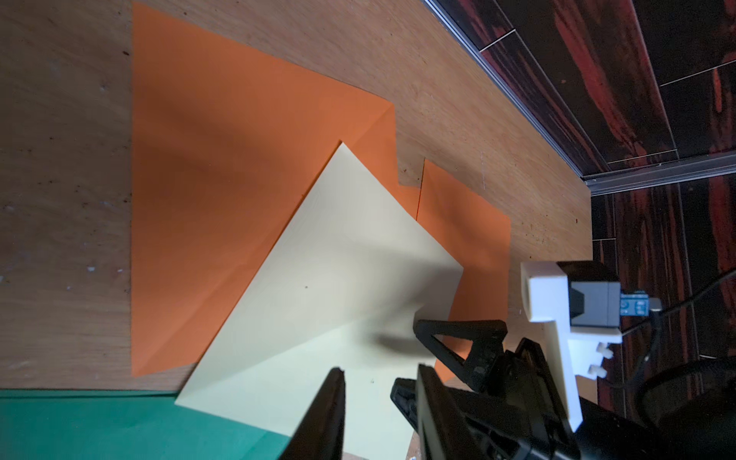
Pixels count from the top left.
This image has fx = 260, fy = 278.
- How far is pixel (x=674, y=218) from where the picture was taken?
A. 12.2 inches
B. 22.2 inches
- B.
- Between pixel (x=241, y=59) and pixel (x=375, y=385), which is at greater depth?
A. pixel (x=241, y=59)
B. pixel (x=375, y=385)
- B.
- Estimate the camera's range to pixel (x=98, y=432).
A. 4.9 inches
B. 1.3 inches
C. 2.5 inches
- A.
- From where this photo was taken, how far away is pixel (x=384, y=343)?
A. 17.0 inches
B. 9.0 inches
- B.
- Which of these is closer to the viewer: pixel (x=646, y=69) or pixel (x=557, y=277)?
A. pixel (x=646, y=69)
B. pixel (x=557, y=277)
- B.
